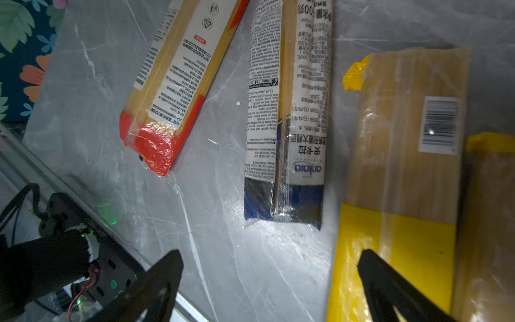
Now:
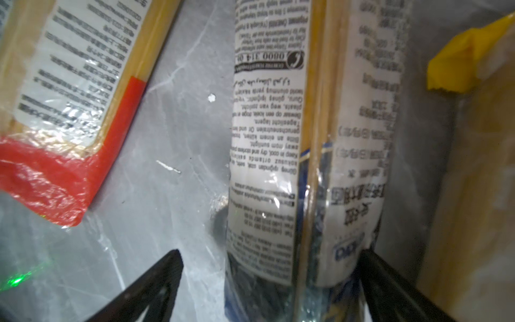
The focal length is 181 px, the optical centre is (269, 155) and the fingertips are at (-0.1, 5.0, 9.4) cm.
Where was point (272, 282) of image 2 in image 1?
[266, 182]
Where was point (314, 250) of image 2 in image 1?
[284, 164]
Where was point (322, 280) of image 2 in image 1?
[288, 179]
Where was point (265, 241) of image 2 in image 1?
[263, 162]
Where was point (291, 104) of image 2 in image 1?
[273, 100]
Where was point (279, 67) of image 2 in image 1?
[268, 85]
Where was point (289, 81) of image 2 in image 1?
[272, 90]
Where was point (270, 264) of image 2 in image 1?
[265, 172]
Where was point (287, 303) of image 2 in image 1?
[273, 192]
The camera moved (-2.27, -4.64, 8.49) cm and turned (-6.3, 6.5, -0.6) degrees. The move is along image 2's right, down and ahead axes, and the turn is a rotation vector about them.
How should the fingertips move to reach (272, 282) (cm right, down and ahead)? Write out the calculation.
In image 1: (266, 182)
Lens distortion: small
Without the rotation = (266, 182) rotated by (6.3, -6.5, 0.6) degrees = (245, 162)
Parallax in y = 162 - 282 = -120 px
Pixels from centre = 162 - 155 = 7 px
Depth = (focal length * move down - pixels from centre * move ahead) / parallax = (181 * (-4.64) - 7 * 8.49) / (-120) = (-839.84 - 59.43) / (-120) = -899.27 / (-120) = 7.5 cm
Right of the camera ≈ 0.1 cm
Down from the camera ≈ 5.0 cm
Offset = (right, down, depth) - fingertips = (0.1, 5.0, 7.5) - (-0.1, 5.0, 9.4) = (0.2, 0.0, -1.9) cm
If I closed now, would that point be between the fingertips? yes
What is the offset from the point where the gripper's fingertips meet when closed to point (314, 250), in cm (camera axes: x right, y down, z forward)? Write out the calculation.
In image 1: (284, 164)
Lens distortion: small
Without the rotation = (284, 164) rotated by (6.3, -6.5, 0.6) degrees = (263, 144)
Parallax in y = 144 - 250 = -106 px
Pixels from centre = 144 - 155 = -11 px
Depth = (focal length * move down - pixels from centre * move ahead) / parallax = (181 * (-4.64) - (-11) * 8.49) / (-106) = (-839.84 - (-93.39)) / (-106) = -746.45 / (-106) = 7.0 cm
Right of the camera ≈ 1.7 cm
Down from the camera ≈ 3.5 cm
Offset = (right, down, depth) - fingertips = (1.7, 3.5, 7.0) - (-0.1, 5.0, 9.4) = (1.8, -1.5, -2.4) cm
If I closed now, would that point be between the fingertips? no
